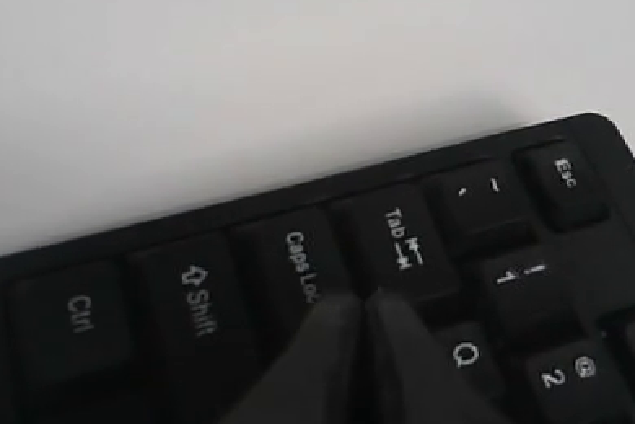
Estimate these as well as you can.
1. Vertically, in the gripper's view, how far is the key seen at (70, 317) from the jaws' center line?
Estimate: 0.005 metres up.
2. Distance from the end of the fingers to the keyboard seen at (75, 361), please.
About 0.045 metres.
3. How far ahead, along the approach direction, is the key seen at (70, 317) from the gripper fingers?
About 0.013 metres.
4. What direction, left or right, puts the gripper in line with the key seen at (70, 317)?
Confirmed: left.
